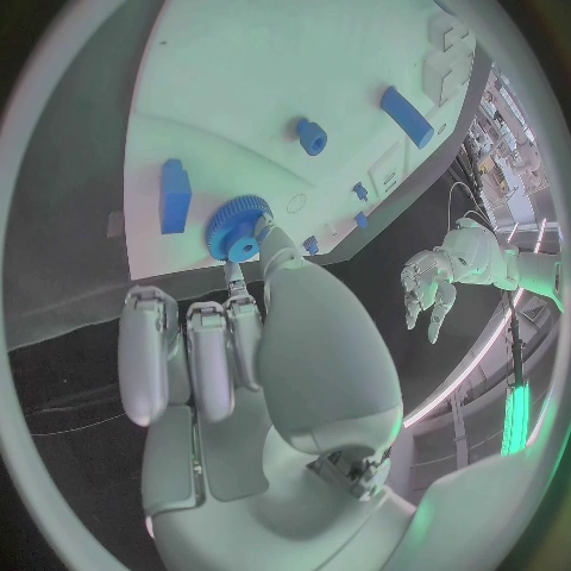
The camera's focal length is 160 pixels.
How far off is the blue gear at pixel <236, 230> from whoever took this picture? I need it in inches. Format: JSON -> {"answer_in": 4.4}
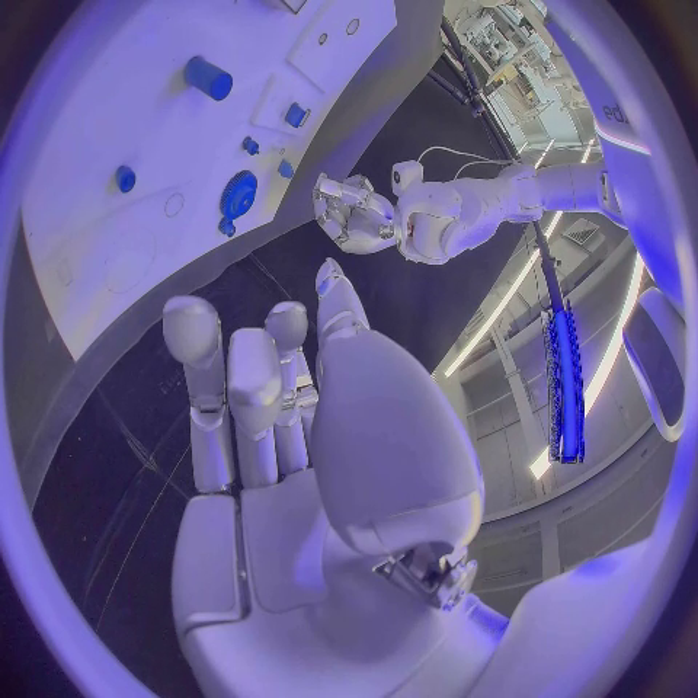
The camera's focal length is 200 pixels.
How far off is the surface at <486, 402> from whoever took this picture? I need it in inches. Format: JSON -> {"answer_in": 90.8}
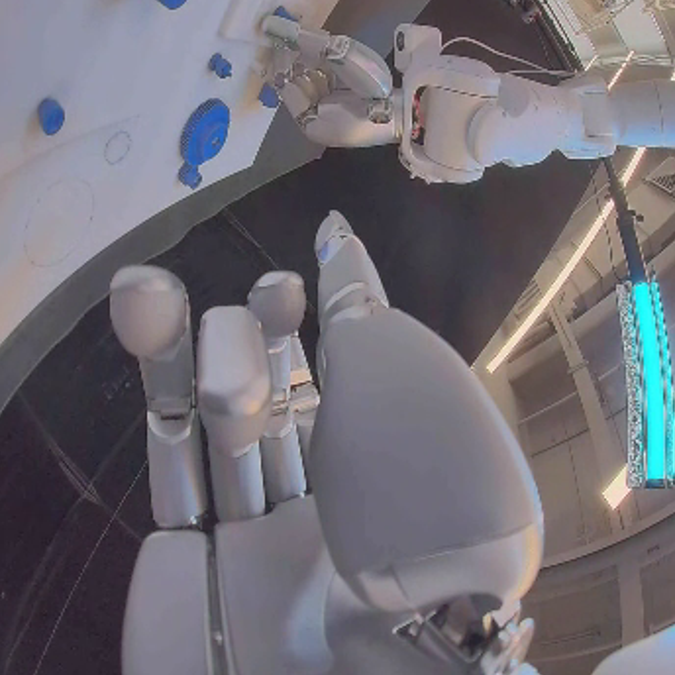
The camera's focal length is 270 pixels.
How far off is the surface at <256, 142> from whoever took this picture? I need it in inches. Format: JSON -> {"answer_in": 13.5}
